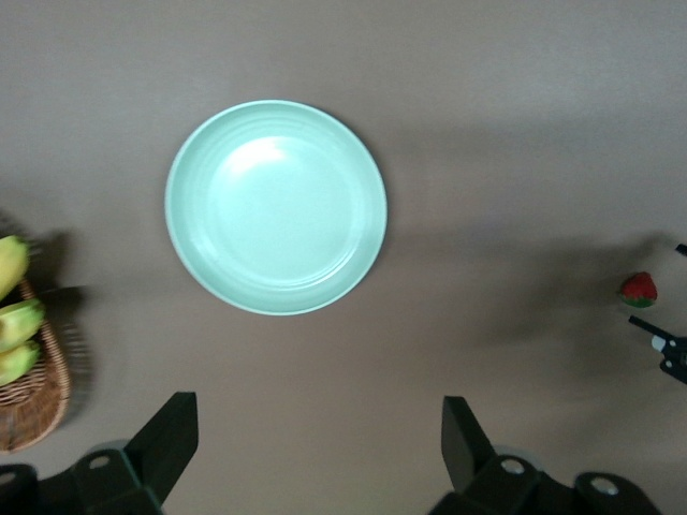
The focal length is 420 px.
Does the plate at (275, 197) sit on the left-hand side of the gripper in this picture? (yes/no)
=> Yes.
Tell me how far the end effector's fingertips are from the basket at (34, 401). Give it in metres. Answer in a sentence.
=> The distance from the fingertips to the basket at (34, 401) is 0.445 m.
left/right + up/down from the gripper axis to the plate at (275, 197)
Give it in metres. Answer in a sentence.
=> Aligning the claw with the plate at (275, 197) in gripper coordinates takes 0.057 m left and 0.102 m up.
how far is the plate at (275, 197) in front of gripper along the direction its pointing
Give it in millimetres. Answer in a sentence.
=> The forward offset of the plate at (275, 197) from the gripper's fingertips along the tool axis is 235 mm.
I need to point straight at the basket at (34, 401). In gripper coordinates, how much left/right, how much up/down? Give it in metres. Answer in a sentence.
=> To center the basket at (34, 401) on the tool axis, the gripper moves 0.330 m left and 0.115 m down.
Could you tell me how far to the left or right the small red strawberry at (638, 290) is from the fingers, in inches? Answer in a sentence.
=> The lateral offset of the small red strawberry at (638, 290) from the gripper fingertips is 12.0 in right.
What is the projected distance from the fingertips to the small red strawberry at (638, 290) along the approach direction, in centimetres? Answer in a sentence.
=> The remaining forward travel before the fingers are even with the small red strawberry at (638, 290) is 25.6 cm.
